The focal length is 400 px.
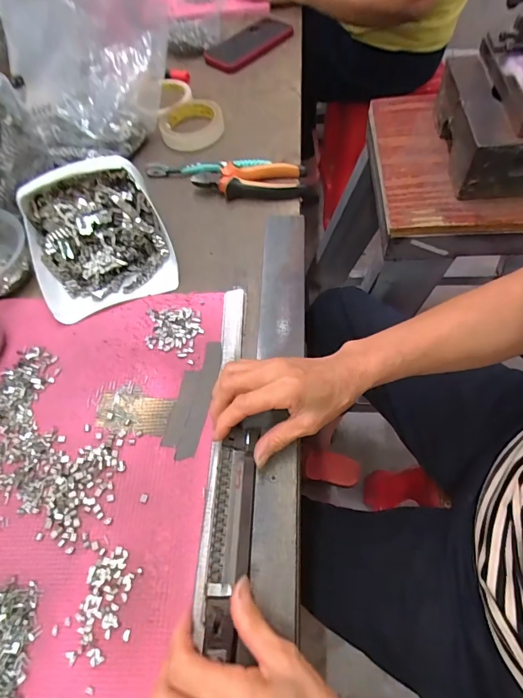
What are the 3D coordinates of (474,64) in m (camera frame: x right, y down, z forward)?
(0.313, -0.419, 0.587)

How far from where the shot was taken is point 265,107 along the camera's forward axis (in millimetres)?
644

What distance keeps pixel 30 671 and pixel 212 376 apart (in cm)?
26.8

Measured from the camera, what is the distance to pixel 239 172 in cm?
53.9

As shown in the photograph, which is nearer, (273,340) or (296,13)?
(273,340)

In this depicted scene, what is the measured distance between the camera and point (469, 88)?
55.6 centimetres

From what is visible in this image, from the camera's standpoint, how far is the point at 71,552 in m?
0.335

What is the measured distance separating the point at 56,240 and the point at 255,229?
9.40 inches

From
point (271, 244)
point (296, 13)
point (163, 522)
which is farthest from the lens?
point (296, 13)

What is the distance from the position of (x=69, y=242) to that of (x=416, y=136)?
53.6 centimetres

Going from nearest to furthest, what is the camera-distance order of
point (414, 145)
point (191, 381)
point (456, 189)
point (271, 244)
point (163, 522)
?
1. point (163, 522)
2. point (191, 381)
3. point (271, 244)
4. point (456, 189)
5. point (414, 145)

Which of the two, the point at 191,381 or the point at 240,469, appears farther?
the point at 191,381

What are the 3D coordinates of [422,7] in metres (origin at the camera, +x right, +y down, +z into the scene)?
(0.327, -0.694, 0.812)

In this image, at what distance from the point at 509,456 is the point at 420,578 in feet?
0.592

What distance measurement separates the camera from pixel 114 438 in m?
0.379

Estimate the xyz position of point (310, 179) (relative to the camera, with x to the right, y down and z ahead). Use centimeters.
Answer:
(17.7, -60.9, 143.4)

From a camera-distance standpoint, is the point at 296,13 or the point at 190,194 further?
the point at 296,13

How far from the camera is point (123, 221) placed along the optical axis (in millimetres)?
472

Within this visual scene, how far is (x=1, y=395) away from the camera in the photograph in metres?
0.412

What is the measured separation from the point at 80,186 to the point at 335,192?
111.6cm

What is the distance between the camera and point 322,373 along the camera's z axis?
344mm

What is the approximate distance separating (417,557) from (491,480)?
0.460 ft

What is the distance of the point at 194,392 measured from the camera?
399 mm
